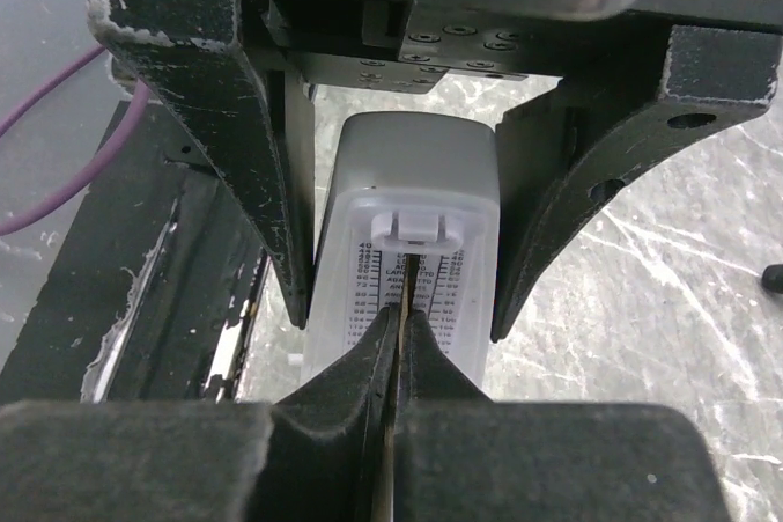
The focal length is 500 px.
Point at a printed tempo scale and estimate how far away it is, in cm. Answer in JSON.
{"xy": [368, 291], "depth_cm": 13.8}
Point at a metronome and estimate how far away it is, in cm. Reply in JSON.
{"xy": [408, 156], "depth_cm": 11.7}
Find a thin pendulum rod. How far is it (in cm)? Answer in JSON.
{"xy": [412, 273], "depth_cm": 13.2}
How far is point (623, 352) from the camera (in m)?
0.312
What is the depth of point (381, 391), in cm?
8.8
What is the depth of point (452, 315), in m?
0.150
